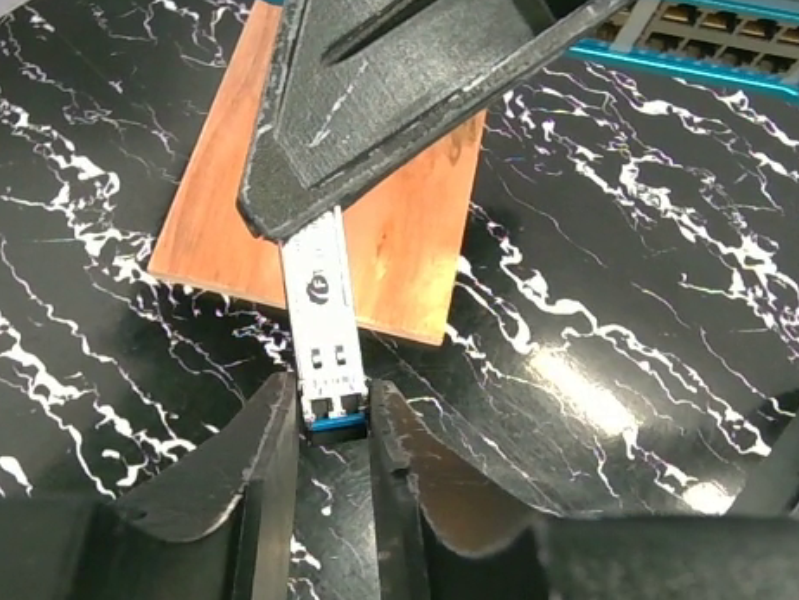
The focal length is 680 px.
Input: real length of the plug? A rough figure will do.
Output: 0.04m
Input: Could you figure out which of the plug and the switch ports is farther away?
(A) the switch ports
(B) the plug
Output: (A)
